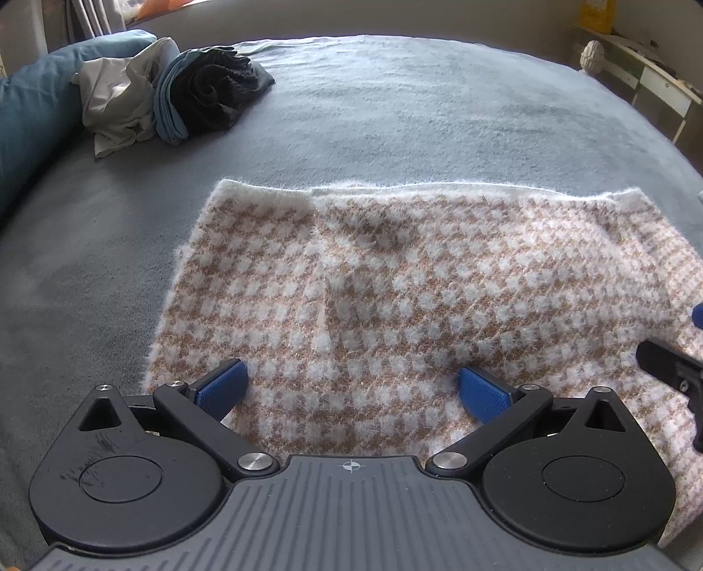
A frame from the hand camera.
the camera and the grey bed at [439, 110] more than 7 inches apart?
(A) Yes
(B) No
(A)
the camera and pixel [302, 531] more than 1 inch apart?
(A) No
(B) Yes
(B)
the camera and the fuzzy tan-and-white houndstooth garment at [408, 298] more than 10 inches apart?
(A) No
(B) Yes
(A)
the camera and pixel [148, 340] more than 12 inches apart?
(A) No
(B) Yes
(A)
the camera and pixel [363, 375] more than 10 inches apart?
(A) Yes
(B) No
(B)
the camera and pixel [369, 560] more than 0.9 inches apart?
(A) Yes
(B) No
(A)
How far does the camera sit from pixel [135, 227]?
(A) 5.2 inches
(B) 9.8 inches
(B)
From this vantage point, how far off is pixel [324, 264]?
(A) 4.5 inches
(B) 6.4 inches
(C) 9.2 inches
(B)
